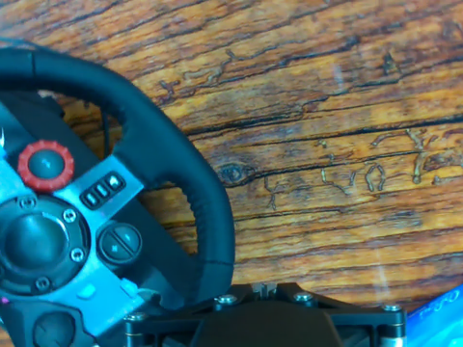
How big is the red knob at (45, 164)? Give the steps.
Actual size ≈ 3.6 cm
Endpoints: (45, 141), (45, 192)
Size in the image = 192 − 141 = 51 px
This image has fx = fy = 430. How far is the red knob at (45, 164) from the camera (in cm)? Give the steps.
Depth = focal length × actual size ÷ size in the image = 430 × 3.6 ÷ 51 = 30.4 cm
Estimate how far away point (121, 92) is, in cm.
32.7
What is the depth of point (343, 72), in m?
0.39
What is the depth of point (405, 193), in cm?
41.7
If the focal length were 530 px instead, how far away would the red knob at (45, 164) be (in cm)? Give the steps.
Depth = focal length × actual size ÷ size in the image = 530 × 3.6 ÷ 51 = 37.4 cm
